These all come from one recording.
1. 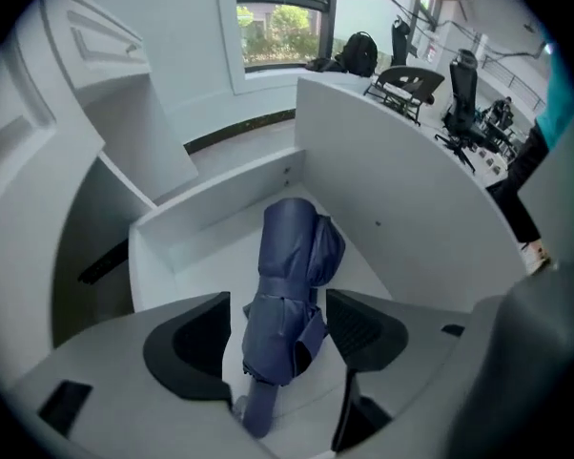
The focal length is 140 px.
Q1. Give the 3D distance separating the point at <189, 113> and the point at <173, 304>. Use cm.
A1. approx 117.3 cm

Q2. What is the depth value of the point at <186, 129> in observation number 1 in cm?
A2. I'd say 74.9 cm.

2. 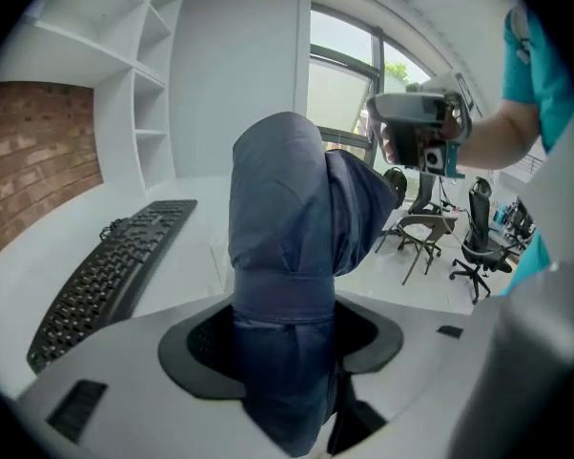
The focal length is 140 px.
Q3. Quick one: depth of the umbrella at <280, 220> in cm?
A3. It's about 7.8 cm away.

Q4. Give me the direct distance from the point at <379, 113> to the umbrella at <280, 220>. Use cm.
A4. Roughly 16.0 cm.

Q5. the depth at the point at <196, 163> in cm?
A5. 88.5 cm, roughly.

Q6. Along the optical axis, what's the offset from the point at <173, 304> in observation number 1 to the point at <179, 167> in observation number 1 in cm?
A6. Roughly 62.4 cm farther from the camera.

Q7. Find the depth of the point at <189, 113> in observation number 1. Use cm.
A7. Its depth is about 67.2 cm.

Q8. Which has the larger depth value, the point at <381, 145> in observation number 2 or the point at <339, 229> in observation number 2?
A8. The point at <381, 145> in observation number 2, by depth.

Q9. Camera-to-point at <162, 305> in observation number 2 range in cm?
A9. Maybe 12.3 cm.

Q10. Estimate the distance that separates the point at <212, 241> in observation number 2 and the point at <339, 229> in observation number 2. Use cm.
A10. Roughly 23.1 cm in a straight line.

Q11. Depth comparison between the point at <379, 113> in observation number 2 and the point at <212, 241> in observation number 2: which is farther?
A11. The point at <212, 241> in observation number 2 is farther.

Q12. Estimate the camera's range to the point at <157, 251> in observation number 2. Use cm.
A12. I'd estimate 18.1 cm.

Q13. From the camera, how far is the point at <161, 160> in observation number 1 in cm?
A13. Looks like 57.1 cm.

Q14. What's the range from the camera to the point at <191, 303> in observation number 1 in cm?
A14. Looks like 5.6 cm.

